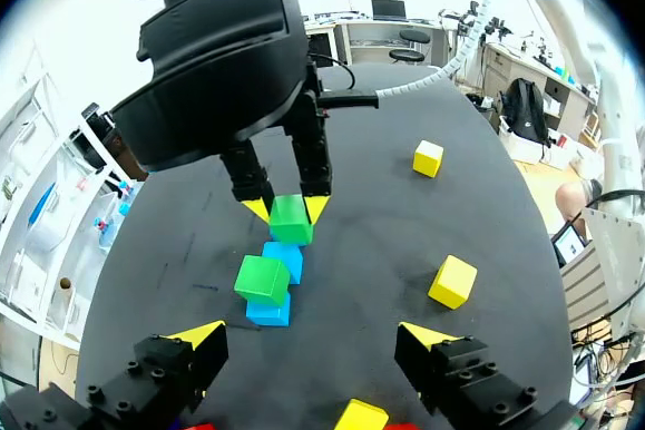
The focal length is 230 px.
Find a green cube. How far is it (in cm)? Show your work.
Pixel: (291, 226)
Opposite edges: (291, 195), (291, 243)
Apparent size = 243 − 195 = 48 px
True size ≈ 4.0 cm
Distance from the camera = focal length × true size ÷ apparent size = 230 × 4.0 ÷ 48 = 19.2 cm
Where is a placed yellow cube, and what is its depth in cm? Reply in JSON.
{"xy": [429, 154], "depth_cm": 23.7}
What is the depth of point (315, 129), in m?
0.120
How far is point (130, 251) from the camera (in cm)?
29.6
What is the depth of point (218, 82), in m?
0.049
